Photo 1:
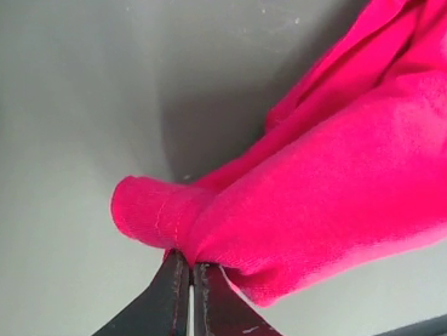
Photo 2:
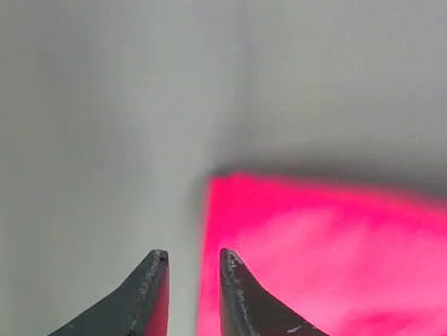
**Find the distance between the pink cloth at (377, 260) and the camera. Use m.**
0.210 m.

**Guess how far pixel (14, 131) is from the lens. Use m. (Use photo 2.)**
0.182 m.

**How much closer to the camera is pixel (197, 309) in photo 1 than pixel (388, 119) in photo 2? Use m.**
0.104 m.

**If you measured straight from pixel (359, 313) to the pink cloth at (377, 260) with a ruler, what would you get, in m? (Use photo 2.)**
0.027 m.

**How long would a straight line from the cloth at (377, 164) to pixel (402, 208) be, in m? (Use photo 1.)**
0.021 m.

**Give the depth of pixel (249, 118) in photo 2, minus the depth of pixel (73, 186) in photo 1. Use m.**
-0.029 m.

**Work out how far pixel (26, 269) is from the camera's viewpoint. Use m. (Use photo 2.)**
0.194 m.

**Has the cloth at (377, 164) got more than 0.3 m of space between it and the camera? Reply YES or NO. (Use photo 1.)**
NO.

